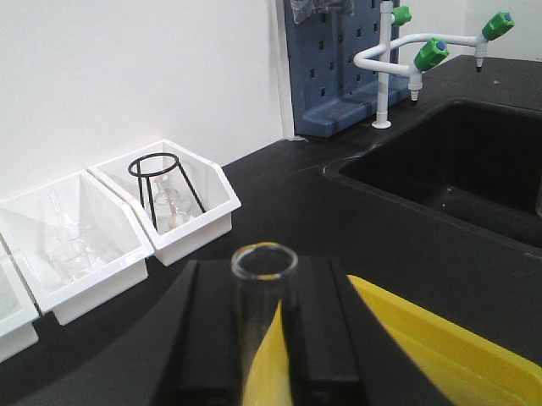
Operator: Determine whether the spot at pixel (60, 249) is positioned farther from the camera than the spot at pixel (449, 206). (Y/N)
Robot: N
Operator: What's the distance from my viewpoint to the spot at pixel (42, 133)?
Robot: 67.3 cm
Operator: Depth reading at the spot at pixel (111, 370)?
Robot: 7.4 cm
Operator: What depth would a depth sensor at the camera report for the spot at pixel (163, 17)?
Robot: 74.2 cm
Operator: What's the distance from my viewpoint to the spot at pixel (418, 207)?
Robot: 71.5 cm
